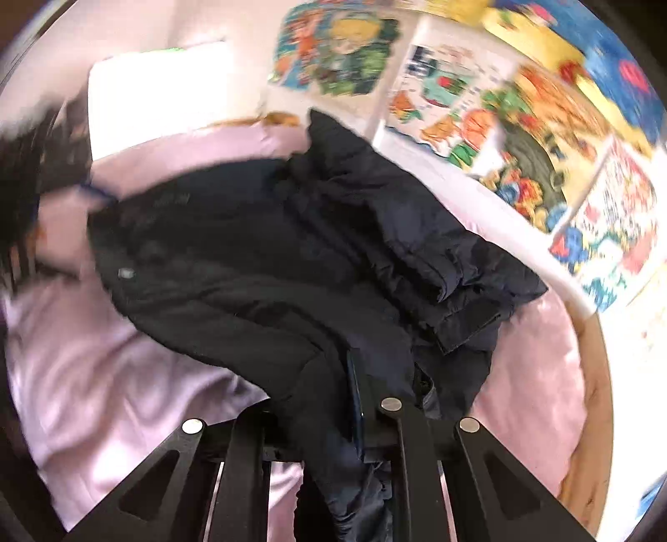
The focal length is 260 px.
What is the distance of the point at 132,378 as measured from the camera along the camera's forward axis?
137mm

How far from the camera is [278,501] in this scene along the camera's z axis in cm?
13.9

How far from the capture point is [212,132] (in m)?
0.388

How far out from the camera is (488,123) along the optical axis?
415 millimetres

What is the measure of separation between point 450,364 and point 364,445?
0.859 ft

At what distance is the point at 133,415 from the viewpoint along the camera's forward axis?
121 mm

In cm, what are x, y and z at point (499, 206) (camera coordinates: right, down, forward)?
(41.1, -19.9, 50.2)

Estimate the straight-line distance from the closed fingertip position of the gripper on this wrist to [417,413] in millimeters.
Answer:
62

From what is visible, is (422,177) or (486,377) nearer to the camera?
(486,377)

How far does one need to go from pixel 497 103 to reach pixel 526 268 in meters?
0.401

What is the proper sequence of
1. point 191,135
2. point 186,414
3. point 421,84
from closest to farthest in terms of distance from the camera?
point 186,414 → point 191,135 → point 421,84

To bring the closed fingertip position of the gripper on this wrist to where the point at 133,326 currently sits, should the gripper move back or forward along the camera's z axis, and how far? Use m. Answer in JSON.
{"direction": "forward", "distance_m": 0.037}

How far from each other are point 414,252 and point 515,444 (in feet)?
0.926

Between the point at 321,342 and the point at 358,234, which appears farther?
the point at 358,234

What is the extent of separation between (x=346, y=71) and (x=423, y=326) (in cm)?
72.3

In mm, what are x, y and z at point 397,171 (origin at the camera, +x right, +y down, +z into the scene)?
(104, -183, 361)

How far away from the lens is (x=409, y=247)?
12.37 inches

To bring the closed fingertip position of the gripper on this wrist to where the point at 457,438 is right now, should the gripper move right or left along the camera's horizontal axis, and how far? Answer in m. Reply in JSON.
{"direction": "right", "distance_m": 0.038}

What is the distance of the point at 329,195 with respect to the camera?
0.353 m

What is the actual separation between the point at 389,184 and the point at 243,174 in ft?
0.739

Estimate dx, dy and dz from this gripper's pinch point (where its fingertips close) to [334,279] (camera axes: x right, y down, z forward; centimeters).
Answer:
(0.4, -4.7, 18.2)

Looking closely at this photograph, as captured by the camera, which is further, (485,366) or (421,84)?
(421,84)

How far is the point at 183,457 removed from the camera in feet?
0.167

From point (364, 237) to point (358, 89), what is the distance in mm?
540

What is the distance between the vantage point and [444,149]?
1.686 feet

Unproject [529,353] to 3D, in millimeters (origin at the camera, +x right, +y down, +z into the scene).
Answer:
(306, 100, 296)

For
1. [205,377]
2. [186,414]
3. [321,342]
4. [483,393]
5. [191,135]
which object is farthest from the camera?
[191,135]
